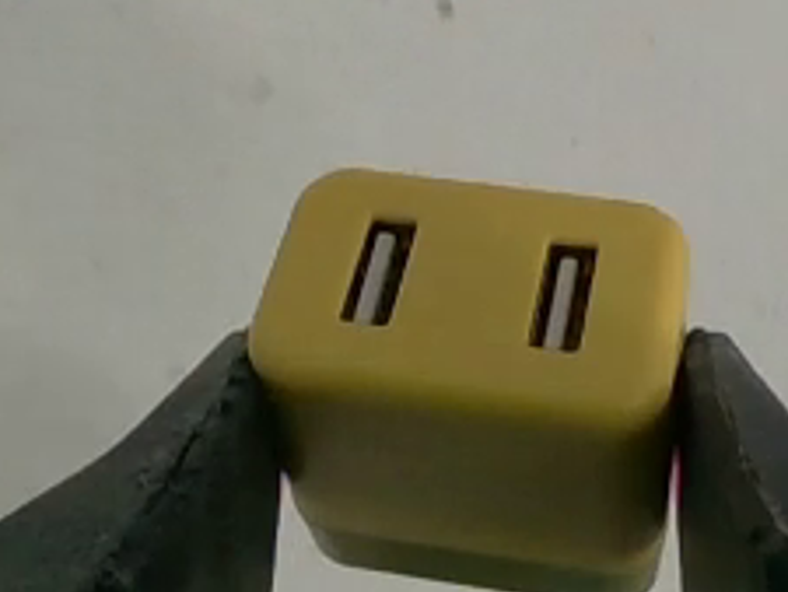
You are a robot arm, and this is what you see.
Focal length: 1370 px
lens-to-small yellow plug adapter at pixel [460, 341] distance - 0.124 meters
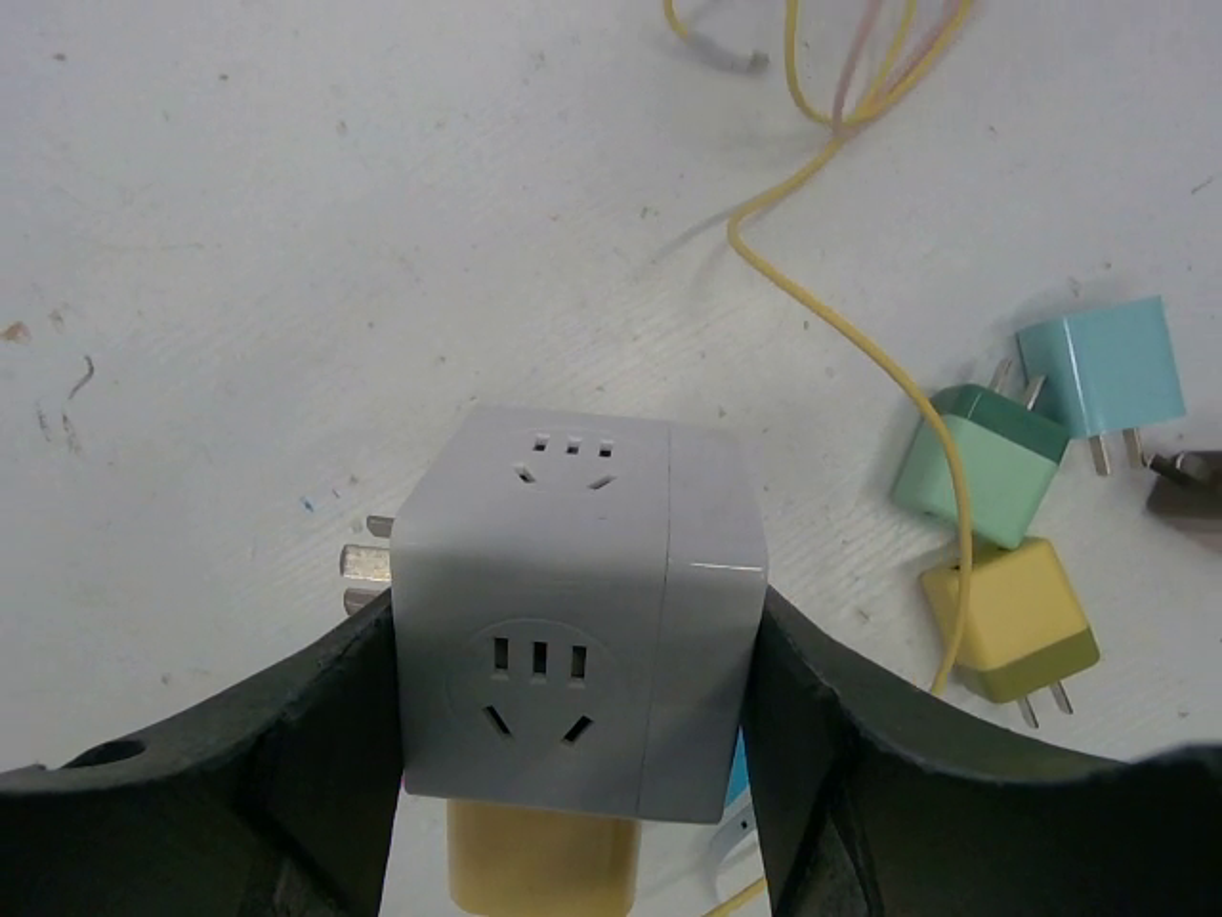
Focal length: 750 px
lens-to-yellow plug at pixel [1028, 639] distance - 0.239 meters
